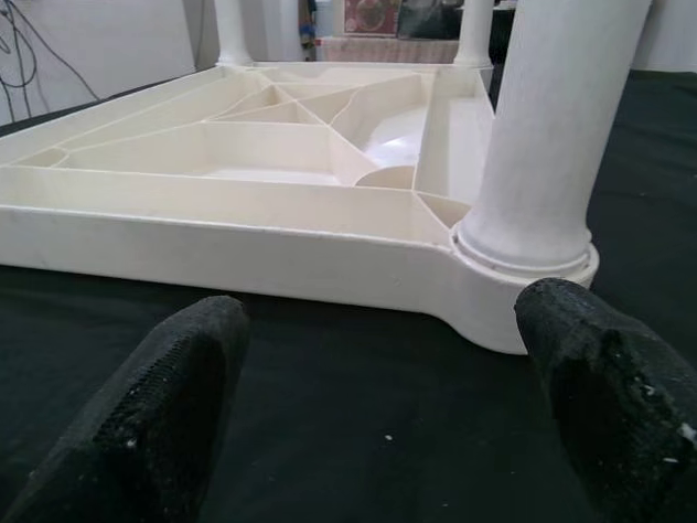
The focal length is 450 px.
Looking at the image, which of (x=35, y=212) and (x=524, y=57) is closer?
(x=524, y=57)

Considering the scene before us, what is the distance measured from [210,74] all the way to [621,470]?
53.7 centimetres

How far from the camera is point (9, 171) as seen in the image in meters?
0.241

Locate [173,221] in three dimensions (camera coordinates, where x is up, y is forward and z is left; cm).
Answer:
(1.7, 19.0, 7.5)

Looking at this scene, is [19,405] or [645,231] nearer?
[19,405]

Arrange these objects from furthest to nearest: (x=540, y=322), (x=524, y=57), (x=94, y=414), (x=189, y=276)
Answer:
(x=189, y=276) → (x=524, y=57) → (x=540, y=322) → (x=94, y=414)

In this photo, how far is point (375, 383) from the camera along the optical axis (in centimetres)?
16.4

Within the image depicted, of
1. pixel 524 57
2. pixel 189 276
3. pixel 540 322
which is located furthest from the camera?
pixel 189 276

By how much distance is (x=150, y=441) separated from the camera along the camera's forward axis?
6.1 centimetres

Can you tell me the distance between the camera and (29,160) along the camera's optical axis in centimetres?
27.2

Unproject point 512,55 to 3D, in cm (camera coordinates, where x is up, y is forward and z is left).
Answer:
(6.6, 14.1, -5.3)

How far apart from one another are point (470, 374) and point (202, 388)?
0.117 m

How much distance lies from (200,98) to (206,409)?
0.412 m

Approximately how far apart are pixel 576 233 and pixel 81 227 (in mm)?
210

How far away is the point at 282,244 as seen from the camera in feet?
0.607

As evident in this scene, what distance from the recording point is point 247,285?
0.202 meters

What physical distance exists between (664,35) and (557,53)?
98.4cm

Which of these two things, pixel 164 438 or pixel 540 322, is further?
pixel 540 322

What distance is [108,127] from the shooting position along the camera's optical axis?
32.7cm

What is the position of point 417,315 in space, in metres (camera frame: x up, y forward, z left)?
(-0.024, 0.198, -0.031)

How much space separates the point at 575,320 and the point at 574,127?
8.5cm

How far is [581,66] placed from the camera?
0.130m

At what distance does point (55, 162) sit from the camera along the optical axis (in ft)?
0.917
